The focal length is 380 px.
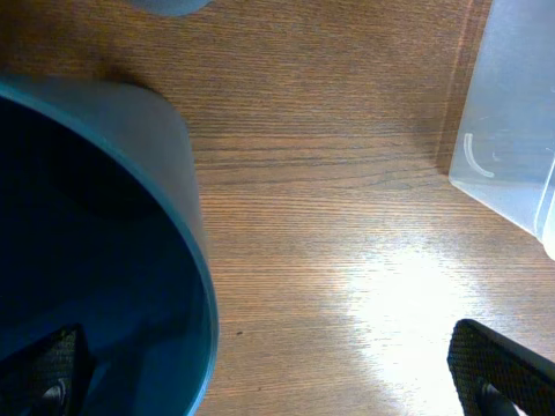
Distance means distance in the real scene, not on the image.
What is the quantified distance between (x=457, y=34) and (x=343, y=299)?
19.2cm

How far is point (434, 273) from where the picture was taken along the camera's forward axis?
28.7cm

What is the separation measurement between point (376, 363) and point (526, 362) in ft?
0.852

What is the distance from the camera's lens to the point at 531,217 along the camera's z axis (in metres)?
0.174

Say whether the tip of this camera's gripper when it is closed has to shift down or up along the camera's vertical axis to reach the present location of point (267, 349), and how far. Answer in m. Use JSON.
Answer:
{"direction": "down", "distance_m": 0.073}

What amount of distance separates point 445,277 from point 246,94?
20.3 cm

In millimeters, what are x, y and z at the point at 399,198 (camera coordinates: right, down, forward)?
(84, -7, 259)

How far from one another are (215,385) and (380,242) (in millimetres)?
166

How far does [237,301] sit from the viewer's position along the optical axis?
0.868 feet

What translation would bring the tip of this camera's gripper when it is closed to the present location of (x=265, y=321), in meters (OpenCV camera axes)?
(-0.007, 0.050, 0.180)

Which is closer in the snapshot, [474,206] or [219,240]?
[219,240]

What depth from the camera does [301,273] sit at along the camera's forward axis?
0.266 meters

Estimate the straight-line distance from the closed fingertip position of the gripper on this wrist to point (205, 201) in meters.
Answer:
0.152

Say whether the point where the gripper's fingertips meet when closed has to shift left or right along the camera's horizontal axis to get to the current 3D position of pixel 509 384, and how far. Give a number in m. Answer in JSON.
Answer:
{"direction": "right", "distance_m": 0.047}

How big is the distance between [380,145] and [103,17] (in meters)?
0.176

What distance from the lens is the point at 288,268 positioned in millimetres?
263

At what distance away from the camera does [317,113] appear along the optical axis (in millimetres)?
230

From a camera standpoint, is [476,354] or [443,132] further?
[443,132]

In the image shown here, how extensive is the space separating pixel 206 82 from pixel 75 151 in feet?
0.268

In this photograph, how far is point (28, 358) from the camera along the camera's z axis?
7.2 cm

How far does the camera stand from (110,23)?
19.5cm

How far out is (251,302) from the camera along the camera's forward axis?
267mm

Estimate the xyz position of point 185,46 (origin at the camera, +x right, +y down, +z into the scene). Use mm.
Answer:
(-50, -89, 205)

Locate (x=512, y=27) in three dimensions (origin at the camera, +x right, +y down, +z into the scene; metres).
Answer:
(0.124, -0.095, 0.197)

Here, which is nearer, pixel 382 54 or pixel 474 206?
pixel 382 54

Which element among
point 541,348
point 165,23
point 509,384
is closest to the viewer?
point 509,384

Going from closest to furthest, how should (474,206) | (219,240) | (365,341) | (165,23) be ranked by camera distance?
(165,23) → (219,240) → (474,206) → (365,341)
